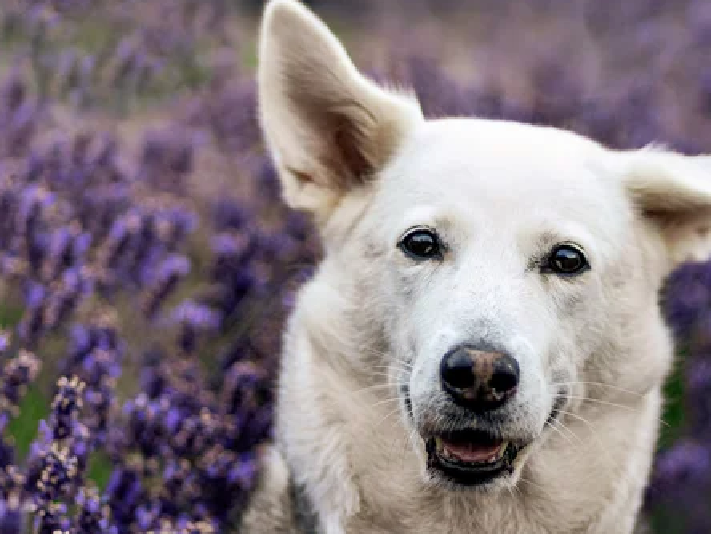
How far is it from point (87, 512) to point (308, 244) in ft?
6.57

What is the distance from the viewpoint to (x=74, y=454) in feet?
7.70

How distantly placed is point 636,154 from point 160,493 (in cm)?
149

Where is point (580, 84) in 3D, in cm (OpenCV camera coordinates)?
(126, -102, 617)

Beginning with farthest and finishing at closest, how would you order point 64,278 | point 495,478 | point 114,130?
1. point 114,130
2. point 64,278
3. point 495,478

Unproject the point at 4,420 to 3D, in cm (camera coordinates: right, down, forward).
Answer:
(-78, 34, 245)

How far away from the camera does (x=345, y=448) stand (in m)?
2.54

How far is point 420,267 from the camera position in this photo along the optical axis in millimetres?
2465

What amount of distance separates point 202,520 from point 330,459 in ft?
1.35

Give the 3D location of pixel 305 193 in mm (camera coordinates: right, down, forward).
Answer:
(-126, -185, 2768)

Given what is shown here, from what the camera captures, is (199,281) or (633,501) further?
(199,281)

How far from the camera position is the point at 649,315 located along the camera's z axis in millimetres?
2656

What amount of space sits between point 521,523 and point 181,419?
0.98 meters

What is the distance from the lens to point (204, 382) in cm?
350

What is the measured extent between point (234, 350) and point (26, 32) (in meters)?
1.96

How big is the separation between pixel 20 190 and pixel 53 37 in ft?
5.43

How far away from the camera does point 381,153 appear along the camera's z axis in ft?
8.99

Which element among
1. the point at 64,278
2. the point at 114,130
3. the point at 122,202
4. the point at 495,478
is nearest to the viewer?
the point at 495,478

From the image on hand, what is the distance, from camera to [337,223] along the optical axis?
273cm

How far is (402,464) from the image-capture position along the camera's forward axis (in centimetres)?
250

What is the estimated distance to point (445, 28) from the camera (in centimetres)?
959

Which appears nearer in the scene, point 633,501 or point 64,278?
point 633,501

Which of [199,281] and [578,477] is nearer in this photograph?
[578,477]
